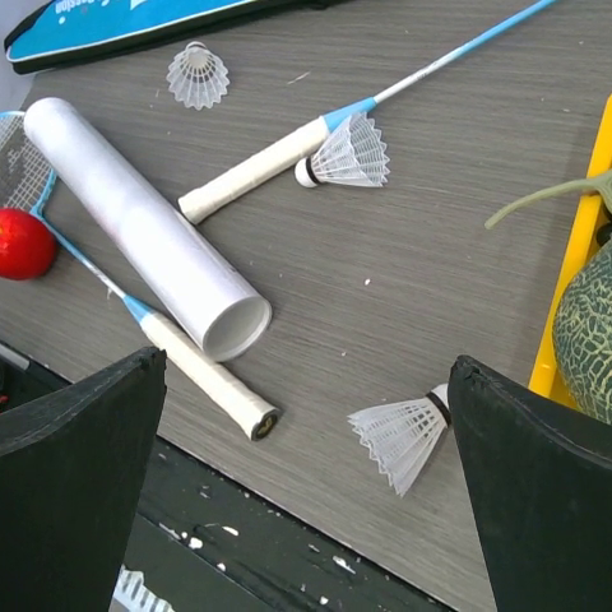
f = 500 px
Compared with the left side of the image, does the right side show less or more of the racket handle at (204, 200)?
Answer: Less
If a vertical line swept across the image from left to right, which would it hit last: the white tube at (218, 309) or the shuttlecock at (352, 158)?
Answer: The shuttlecock
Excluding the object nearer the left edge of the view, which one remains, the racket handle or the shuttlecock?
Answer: The shuttlecock
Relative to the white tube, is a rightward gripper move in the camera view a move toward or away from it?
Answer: Away from
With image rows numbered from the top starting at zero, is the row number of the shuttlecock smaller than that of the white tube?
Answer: Yes
